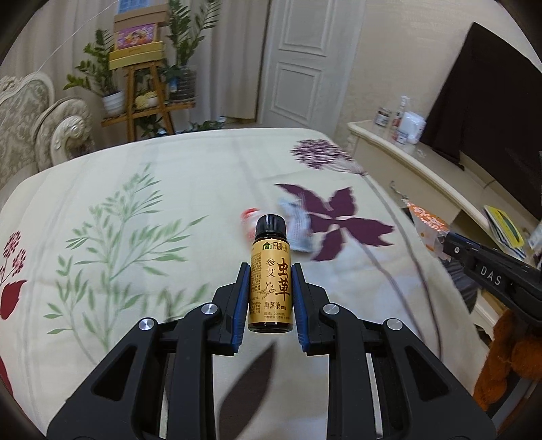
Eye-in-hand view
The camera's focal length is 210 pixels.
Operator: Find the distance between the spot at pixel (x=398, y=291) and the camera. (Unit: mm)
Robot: 165 millimeters
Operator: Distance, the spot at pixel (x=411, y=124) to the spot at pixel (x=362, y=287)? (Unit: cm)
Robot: 103.5 centimeters
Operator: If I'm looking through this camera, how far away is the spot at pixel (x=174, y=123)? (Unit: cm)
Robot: 128.5 centimeters
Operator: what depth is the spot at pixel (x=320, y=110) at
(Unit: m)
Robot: 1.535 meters
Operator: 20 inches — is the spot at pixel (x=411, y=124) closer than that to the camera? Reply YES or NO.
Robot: NO
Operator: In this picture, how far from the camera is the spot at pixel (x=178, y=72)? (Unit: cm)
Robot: 83.6 centimeters
